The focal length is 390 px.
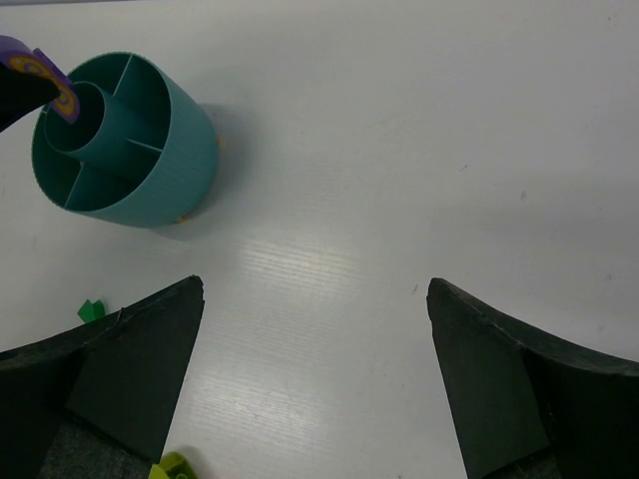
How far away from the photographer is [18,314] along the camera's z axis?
0.440 meters

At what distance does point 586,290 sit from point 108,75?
18.04 inches

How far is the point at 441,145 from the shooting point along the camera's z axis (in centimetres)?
35.2

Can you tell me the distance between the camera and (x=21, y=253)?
1.491 ft

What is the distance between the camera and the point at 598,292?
0.984 feet

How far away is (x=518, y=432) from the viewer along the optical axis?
0.256 ft

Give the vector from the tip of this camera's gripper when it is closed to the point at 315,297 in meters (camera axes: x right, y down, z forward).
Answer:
(-0.006, 0.037, 0.207)

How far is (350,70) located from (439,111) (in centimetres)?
9.9

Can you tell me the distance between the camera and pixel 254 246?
0.381 meters

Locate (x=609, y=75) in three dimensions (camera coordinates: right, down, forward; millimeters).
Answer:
(237, -136, 326)

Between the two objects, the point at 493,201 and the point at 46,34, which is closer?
the point at 493,201

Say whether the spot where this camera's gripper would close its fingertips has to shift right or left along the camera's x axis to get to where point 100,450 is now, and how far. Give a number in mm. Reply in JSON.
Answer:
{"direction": "left", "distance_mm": 44}

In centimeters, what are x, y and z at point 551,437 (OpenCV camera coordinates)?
(3.8, 3.4, 6.6)

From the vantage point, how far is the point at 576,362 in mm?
71

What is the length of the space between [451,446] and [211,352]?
0.740ft

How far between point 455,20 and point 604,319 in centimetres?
29.3

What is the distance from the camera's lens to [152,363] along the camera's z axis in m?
0.108

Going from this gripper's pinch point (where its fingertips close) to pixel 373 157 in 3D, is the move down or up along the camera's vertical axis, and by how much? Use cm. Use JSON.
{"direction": "up", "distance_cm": 9.3}

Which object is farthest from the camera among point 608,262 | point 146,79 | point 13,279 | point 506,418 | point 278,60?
point 13,279

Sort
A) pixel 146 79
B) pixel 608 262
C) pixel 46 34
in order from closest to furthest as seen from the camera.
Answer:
pixel 608 262
pixel 146 79
pixel 46 34

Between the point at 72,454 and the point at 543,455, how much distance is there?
90mm

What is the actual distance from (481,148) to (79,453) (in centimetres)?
34.5

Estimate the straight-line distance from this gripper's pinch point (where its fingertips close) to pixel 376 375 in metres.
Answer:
0.212

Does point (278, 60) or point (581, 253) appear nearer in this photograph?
point (581, 253)

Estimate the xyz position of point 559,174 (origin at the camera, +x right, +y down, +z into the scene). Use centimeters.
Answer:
(19.3, -5.2, 32.2)

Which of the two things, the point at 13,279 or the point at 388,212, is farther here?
the point at 13,279

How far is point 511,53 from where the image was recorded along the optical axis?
35.0 cm
